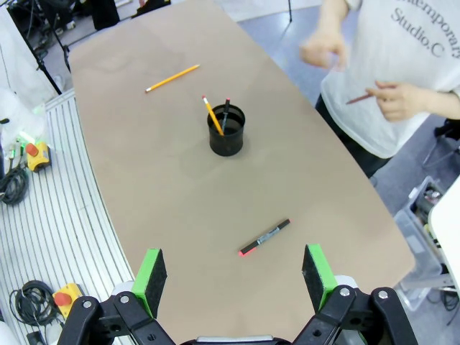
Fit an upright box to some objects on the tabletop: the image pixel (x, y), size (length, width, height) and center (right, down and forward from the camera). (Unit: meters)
black pen cup: [230, 144]; [0.090, 0.080, 0.092]; [-0.009, -0.092, 0.599] m

